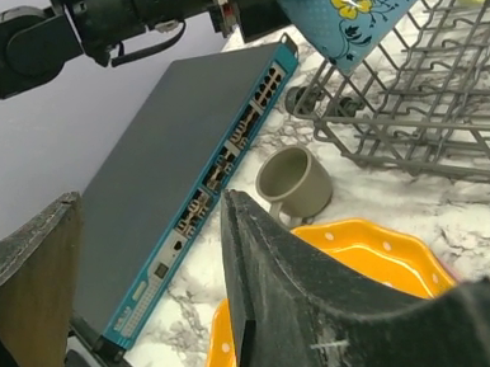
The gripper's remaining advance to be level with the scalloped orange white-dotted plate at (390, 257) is three inches.
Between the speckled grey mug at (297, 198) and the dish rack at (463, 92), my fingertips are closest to the speckled grey mug.
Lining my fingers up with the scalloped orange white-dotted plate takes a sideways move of seven inches to the right.
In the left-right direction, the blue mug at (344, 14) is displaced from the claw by five inches to the right.
